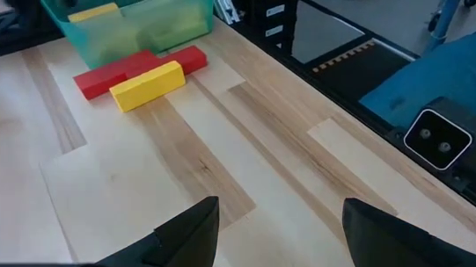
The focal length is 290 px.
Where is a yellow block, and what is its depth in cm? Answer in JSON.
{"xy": [151, 84], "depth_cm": 29.6}
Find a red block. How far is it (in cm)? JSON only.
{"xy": [97, 80], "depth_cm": 30.7}
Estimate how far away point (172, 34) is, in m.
0.358
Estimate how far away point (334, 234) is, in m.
0.216
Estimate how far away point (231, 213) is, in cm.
22.7
